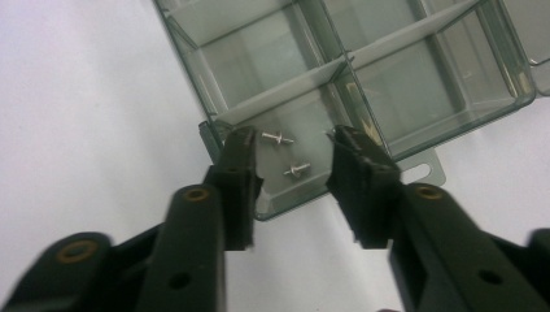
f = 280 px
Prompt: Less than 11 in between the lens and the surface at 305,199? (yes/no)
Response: yes

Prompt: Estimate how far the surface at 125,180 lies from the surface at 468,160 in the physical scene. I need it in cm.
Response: ~20.0 cm

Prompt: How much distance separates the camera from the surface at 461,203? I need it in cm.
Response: ~16.0 cm

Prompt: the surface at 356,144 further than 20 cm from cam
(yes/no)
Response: no

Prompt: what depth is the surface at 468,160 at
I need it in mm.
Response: ~159 mm

